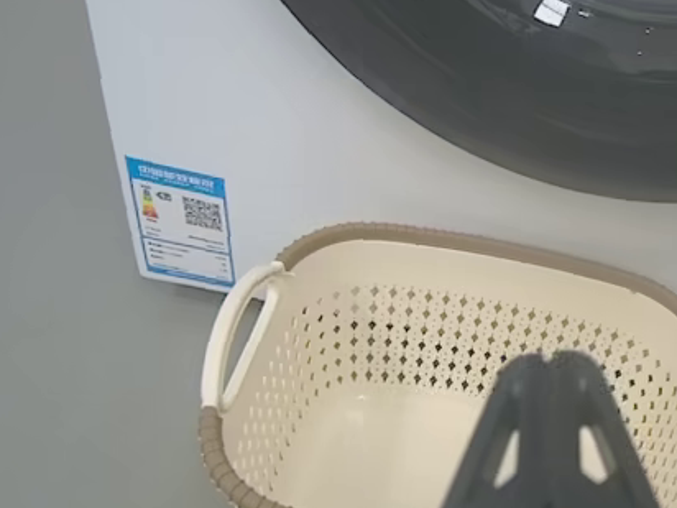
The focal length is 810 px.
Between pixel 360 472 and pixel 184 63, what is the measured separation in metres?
0.28

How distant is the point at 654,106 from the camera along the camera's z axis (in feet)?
1.31

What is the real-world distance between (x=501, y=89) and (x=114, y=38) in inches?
9.16

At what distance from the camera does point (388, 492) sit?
549mm

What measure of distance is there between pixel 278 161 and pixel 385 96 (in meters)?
0.12

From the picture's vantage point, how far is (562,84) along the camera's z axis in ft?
1.35

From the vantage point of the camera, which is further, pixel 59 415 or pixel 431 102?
pixel 59 415

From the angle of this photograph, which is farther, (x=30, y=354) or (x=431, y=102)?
(x=30, y=354)

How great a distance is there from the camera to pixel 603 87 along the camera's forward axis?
1.332 feet

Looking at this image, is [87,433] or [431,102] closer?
[431,102]

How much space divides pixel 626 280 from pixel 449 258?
4.73 inches

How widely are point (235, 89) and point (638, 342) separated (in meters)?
0.31

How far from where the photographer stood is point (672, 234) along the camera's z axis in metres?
0.49

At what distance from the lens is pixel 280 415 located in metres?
0.54

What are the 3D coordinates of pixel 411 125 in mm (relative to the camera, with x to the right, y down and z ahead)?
(44, -77, 493)

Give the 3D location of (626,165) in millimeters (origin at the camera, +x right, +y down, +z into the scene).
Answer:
(157, -49, 421)

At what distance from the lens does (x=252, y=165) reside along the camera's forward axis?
55.0cm

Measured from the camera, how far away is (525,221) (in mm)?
519

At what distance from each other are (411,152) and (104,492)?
28.3 centimetres

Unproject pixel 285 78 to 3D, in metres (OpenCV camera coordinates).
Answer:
(-0.029, -0.104, 0.496)

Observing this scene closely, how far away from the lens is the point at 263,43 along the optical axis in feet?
1.59
